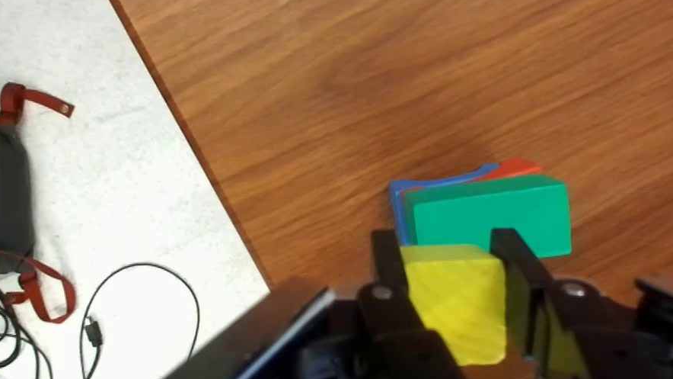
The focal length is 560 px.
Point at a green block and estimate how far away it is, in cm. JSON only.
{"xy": [453, 213], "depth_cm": 21.3}
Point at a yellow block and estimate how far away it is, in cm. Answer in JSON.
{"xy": [457, 274], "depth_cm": 15.7}
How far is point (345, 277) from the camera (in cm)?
31.2
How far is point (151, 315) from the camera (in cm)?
109.0
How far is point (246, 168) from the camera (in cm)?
29.7
